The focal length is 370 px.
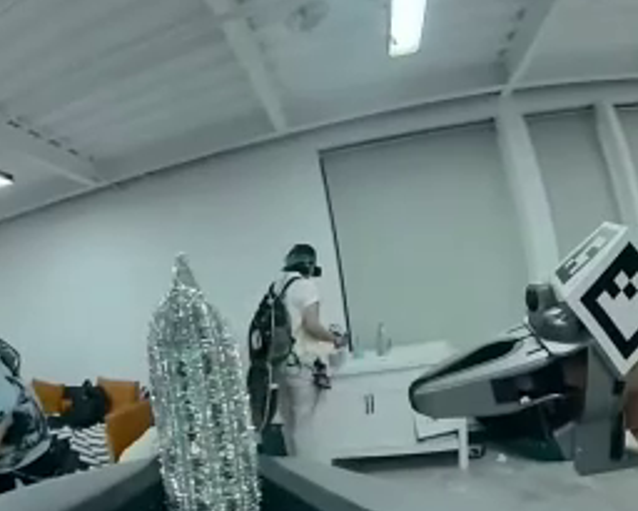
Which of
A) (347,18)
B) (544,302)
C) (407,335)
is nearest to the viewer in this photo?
(544,302)

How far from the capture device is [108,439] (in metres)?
2.446

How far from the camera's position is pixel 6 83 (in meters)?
1.790

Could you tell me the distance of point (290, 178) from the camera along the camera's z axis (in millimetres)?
3299

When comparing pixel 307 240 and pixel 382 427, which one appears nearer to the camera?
pixel 382 427

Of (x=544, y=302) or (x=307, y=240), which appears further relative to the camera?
(x=307, y=240)

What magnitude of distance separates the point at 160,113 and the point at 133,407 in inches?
100.20

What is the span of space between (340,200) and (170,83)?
1677 millimetres

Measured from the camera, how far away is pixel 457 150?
327.5cm

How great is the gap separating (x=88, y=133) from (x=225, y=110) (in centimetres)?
121.3

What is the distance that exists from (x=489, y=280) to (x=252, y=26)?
2574 millimetres

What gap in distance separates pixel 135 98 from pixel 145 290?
1.749 m

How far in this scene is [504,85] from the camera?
116.59 inches

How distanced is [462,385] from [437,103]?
3431 mm

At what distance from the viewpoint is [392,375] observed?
8.372 feet

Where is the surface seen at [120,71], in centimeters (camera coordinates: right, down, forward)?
(-124.3, -125.9, 211.7)

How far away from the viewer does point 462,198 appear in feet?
10.570

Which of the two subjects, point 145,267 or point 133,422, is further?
point 145,267

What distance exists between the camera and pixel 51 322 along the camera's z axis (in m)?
3.266

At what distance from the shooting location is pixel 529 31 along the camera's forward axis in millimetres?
2371

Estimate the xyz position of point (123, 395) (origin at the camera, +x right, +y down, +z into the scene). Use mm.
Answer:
(-1735, 1300, 2975)

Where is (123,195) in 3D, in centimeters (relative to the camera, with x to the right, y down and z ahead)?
(-193.8, -63.2, 341.6)

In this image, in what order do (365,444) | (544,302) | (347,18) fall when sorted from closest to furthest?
1. (544,302)
2. (347,18)
3. (365,444)
